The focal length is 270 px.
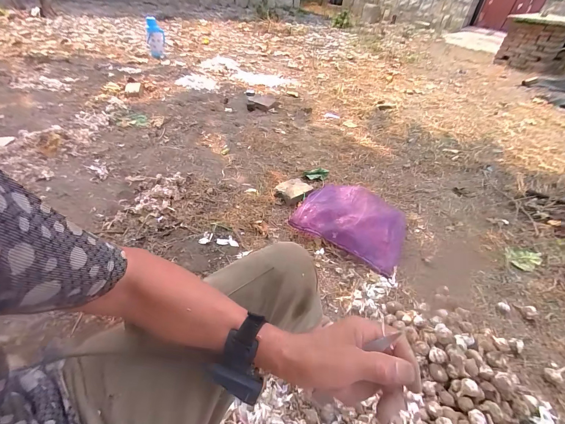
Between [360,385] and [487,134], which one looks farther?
[487,134]

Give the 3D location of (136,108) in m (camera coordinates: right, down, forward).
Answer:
(-1.083, -0.766, 1.985)

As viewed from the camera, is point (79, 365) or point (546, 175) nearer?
point (79, 365)

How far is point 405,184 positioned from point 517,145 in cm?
120.4

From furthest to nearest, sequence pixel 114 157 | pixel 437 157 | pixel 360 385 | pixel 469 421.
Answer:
pixel 437 157, pixel 114 157, pixel 469 421, pixel 360 385

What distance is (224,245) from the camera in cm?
110.1

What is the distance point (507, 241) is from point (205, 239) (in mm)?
1336

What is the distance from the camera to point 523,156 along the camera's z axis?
6.012 ft

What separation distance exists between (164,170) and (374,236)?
1.099 metres

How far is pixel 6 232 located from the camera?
7.47 inches

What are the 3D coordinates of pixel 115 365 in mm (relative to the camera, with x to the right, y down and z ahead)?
(-215, 197, 344)

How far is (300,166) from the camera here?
155.1 centimetres

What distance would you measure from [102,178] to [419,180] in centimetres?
171.6

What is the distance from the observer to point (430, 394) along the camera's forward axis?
0.720 m

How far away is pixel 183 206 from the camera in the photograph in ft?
4.152

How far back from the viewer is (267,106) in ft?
6.725

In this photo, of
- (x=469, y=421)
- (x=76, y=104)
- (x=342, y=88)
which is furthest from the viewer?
(x=342, y=88)

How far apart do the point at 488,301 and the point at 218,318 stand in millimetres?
1080

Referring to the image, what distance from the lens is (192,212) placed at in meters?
1.239

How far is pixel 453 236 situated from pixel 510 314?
383 mm

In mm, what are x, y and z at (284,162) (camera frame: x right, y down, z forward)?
(14, -285, 1541)

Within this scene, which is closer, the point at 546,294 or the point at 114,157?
the point at 546,294

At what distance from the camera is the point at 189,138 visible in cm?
171.0
